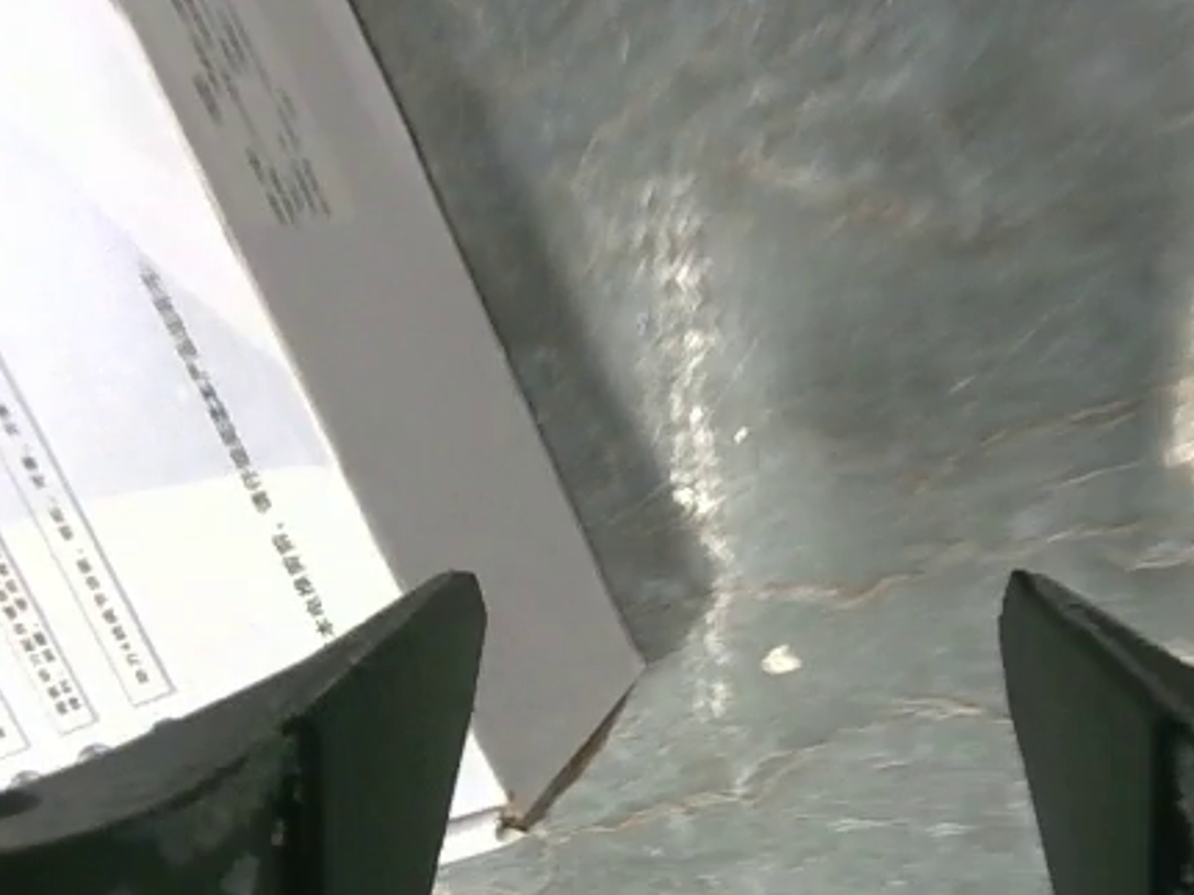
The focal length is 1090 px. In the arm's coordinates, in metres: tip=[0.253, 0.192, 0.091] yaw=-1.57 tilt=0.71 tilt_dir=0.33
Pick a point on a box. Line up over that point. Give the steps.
Box: at (200, 405)
Going straight down, the gripper lands at: (842, 478)
Error right in the image: about -0.099 m
Error up in the image: about 0.021 m
Image right, in the arm's axes = (cos(yaw), sin(yaw)) = (cos(-1.57), sin(-1.57)) = (0.001, -1.000)
Image up, in the arm's axes = (-sin(yaw), cos(yaw)) = (1.000, 0.001)
Move = error right * image right + error up * image up = -0.099 * (0.001, -1.000) + 0.021 * (1.000, 0.001) = (0.021, 0.099) m
Goal = tip + move = (0.253, 0.192) + (0.021, 0.099) = (0.274, 0.291) m
Distance to move = sqrt(0.021^2 + 0.099^2) = 0.101 m
Lined up before the move (within 0.02 m)? 0.101 >= 0.02, so no
